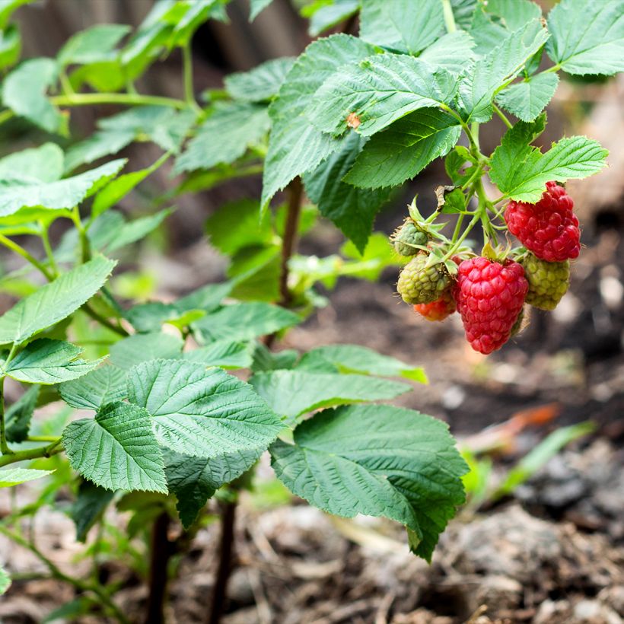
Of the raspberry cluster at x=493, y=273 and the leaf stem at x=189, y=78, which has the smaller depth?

raspberry cluster

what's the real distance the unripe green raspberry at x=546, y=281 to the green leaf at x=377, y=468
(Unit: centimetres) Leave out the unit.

7.0

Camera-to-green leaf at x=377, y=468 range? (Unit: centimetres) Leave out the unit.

30.9

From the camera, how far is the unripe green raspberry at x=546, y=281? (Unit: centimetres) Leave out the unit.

28.8

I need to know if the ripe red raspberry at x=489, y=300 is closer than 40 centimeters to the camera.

yes

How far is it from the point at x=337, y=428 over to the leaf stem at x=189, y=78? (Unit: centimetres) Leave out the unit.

17.9

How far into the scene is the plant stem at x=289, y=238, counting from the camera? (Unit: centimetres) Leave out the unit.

42.5

